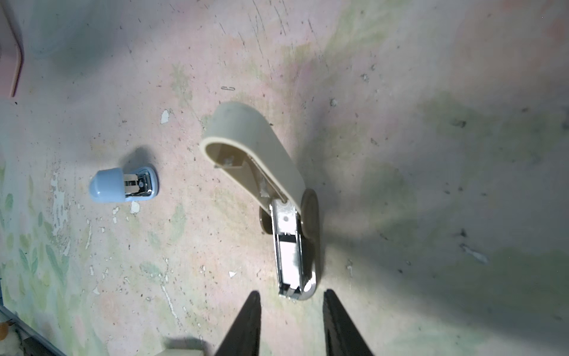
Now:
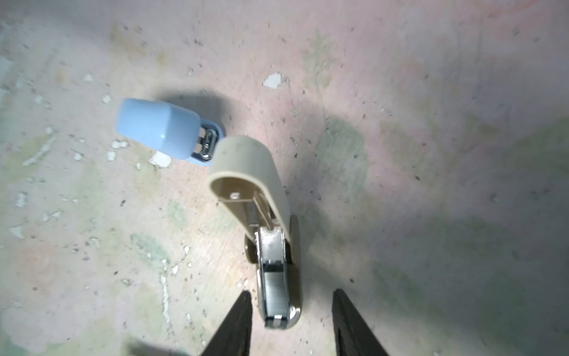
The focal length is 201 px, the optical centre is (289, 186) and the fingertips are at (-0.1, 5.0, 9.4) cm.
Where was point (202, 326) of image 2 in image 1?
[194, 312]
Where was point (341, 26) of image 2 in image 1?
[183, 51]
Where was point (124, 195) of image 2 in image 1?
[128, 241]
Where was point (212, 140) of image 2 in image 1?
[147, 179]
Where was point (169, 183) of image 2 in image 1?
[143, 220]
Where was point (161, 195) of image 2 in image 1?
[143, 231]
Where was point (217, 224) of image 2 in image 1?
[174, 234]
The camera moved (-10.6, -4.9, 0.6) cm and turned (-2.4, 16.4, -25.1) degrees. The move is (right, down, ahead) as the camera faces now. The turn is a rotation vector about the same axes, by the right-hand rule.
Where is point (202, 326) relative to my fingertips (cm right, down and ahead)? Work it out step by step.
In image 1: (194, 312)
Lens distortion: small
Without the rotation = (194, 312) rotated by (2.4, -16.4, 25.1) degrees = (57, 253)
Shift in x = 57 - 202 = -145 px
Pixels from centre = 57 - 289 = -232 px
Depth = (focal length * move right - pixels from centre * move ahead) / shift = (201 * (-10.6) - (-232) * 0.6) / (-145) = (-2130.6 - (-139.2)) / (-145) = -1991.4 / (-145) = 13.7 cm
Right of the camera: about -5.9 cm
Down from the camera: about 9.0 cm
Offset = (right, down, depth) - fingertips = (-5.9, 9.0, 13.7) - (-0.1, 5.0, 9.4) = (-5.8, 4.0, 4.3) cm
Between the fingers? no
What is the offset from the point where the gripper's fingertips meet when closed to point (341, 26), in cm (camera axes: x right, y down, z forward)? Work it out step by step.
In image 1: (183, 51)
Lens distortion: small
Without the rotation = (183, 51) rotated by (2.4, -16.4, 25.1) degrees = (183, -40)
Shift in x = 183 - 341 = -158 px
Pixels from centre = 183 - 289 = -106 px
Depth = (focal length * move right - pixels from centre * move ahead) / shift = (201 * (-10.6) - (-106) * 0.6) / (-158) = (-2130.6 - (-63.6)) / (-158) = -2067 / (-158) = 13.1 cm
Right of the camera: about 3.4 cm
Down from the camera: about -9.8 cm
Offset = (right, down, depth) - fingertips = (3.4, -9.8, 13.1) - (-0.1, 5.0, 9.4) = (3.5, -14.8, 3.7) cm
Between the fingers? no
